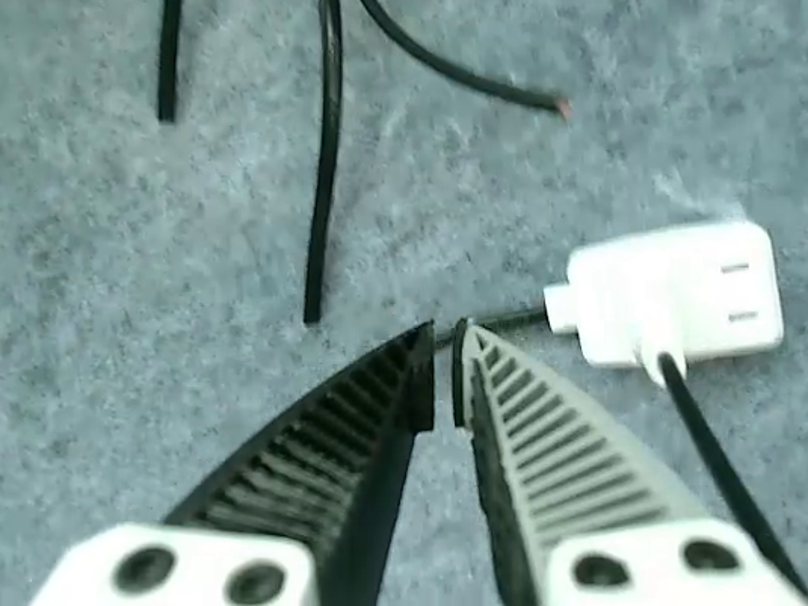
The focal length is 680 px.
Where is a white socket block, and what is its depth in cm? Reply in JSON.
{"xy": [681, 296], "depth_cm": 16.3}
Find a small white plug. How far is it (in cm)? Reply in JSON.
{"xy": [561, 306], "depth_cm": 17.6}
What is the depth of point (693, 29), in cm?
16.7
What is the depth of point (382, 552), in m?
0.101
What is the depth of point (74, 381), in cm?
20.5
